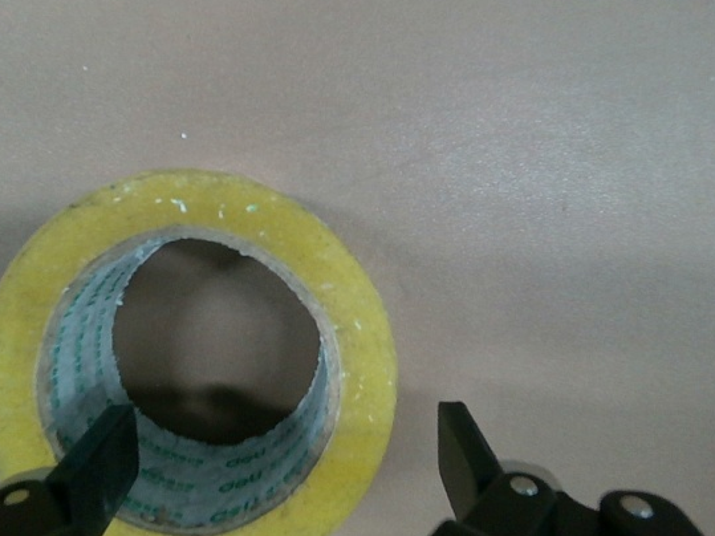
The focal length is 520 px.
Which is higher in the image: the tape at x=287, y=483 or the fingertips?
the fingertips
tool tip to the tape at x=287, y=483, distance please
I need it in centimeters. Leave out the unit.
2.6
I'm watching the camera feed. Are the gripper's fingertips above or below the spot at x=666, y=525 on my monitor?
above
